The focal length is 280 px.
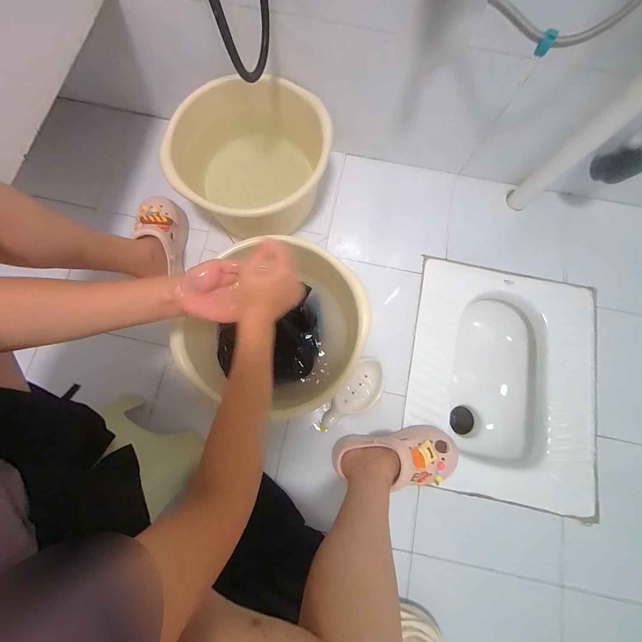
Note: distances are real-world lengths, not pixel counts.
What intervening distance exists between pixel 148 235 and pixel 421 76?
659 millimetres

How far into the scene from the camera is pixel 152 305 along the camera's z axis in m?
0.357

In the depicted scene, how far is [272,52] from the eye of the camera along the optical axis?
0.573 meters

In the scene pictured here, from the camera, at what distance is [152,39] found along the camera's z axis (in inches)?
23.13

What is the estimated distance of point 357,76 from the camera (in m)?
0.604

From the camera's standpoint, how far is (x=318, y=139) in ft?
2.229

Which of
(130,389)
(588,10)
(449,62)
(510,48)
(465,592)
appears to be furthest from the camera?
(465,592)

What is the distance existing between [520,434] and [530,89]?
73.9 cm

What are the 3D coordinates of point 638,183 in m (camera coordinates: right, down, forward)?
(0.835, -0.361, 0.749)

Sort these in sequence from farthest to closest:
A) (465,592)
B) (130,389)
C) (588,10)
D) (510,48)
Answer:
(465,592), (130,389), (510,48), (588,10)

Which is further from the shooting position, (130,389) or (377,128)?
(377,128)

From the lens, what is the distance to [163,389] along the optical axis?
66.1cm

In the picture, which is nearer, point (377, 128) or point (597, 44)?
point (597, 44)

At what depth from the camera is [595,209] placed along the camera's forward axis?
760 mm

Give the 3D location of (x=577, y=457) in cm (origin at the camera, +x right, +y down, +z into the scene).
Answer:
(55.5, 29.4, 61.6)

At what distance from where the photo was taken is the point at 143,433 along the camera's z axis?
507 millimetres

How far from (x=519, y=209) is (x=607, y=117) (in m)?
0.239

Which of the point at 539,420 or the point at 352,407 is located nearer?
the point at 352,407

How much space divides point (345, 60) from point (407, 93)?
15.1 cm

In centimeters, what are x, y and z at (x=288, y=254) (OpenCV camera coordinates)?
(-4.1, -8.4, 36.2)

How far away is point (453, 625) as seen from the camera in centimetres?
83.8

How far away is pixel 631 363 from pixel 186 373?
3.310ft

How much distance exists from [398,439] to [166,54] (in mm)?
946
